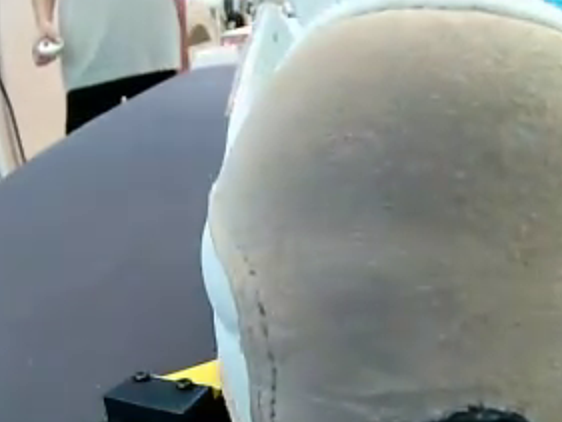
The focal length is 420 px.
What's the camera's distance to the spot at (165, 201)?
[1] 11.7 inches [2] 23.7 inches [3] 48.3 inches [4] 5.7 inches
1
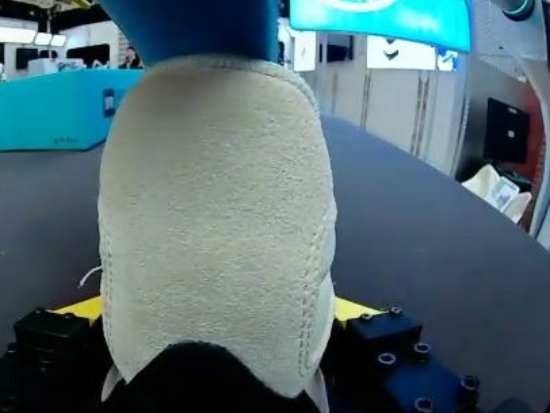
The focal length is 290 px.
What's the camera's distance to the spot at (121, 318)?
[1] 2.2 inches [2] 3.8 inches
1
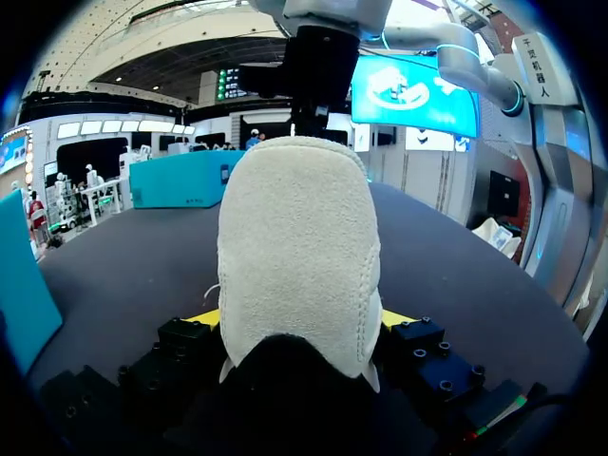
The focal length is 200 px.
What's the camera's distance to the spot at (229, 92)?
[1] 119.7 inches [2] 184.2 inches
2
